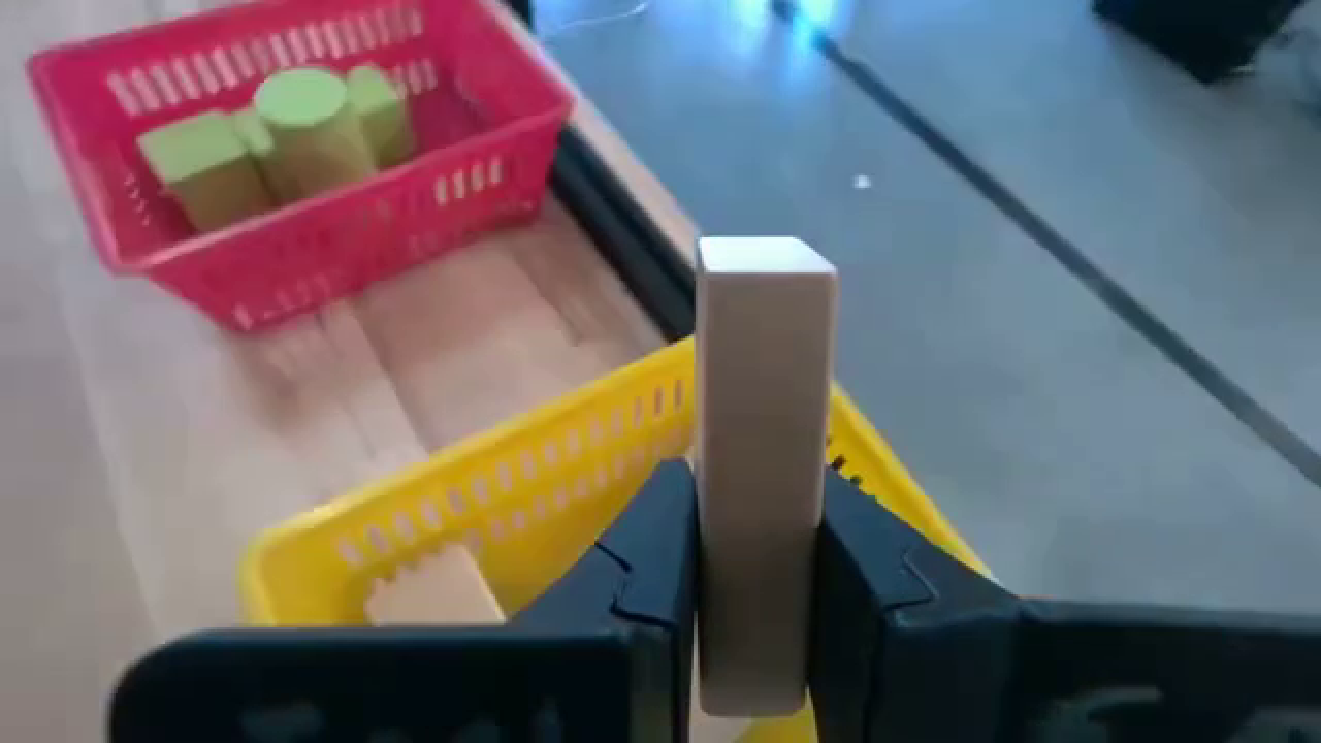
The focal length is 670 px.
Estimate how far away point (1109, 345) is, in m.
1.321
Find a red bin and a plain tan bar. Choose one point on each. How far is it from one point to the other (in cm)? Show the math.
Red bin: pixel (290, 153), depth ≈ 23.4 cm
Plain tan bar: pixel (764, 393), depth ≈ 7.3 cm
Gap across the image ≈ 16.5 cm
Depth gap = 23.4 - 7.3 = 16.1 cm
Total distance = sqrt(gap across the image^2 + depth gap^2) = sqrt(16.5^2 + 16.1^2) = 23.1 cm
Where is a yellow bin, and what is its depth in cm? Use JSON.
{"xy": [517, 514], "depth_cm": 19.7}
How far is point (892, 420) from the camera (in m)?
1.163
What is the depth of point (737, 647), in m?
0.081
